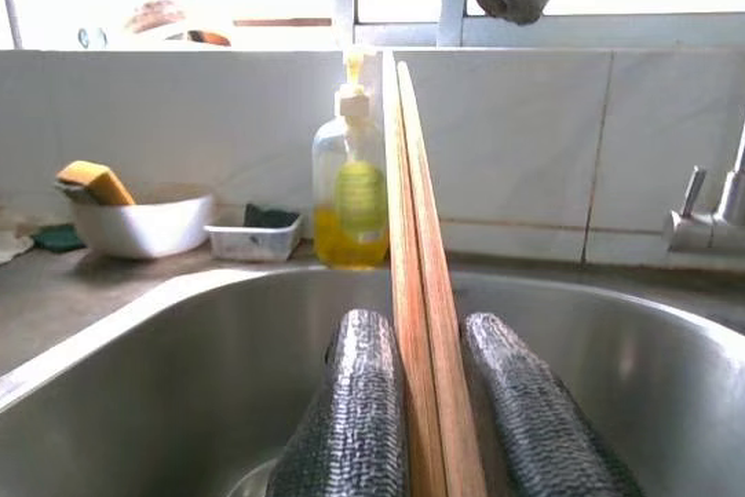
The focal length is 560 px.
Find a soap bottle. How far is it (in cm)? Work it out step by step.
Location: (351, 240)
Edges: (347, 53), (351, 267)
Size in the image = √((351 - 347)² + (267 - 53)²) = 214 px
Physical size ≈ 18.5 cm
Depth = focal length · physical size / size in the image = 560 · 18.5 / 214 = 48.4 cm
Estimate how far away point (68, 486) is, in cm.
32.9
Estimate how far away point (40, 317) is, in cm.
40.2
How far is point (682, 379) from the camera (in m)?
0.411
